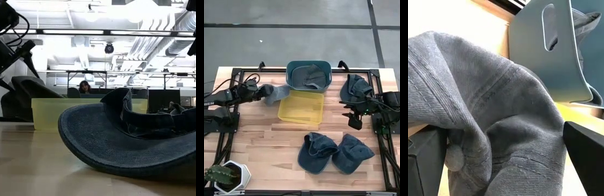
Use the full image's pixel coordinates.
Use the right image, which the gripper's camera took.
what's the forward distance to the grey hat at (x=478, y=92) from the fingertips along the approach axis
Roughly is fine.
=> approximately 1 centimeter
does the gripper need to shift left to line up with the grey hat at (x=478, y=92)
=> yes
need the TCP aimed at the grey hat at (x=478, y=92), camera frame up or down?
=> up
